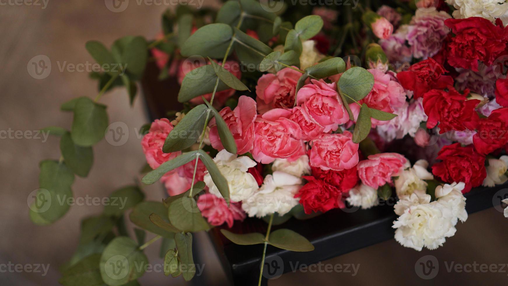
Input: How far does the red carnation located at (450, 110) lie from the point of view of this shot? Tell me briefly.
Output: Around 278mm.
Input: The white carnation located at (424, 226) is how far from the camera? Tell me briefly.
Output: Close to 288mm.
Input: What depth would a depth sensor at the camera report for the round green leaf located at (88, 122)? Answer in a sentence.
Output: The round green leaf located at (88, 122) sits about 390mm away.
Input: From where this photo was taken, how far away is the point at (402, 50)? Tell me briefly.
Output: Maybe 343mm.
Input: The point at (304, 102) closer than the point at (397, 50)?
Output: yep
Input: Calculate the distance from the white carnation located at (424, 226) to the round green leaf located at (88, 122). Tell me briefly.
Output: ~331mm
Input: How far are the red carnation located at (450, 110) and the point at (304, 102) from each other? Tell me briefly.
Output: Estimated: 109mm.
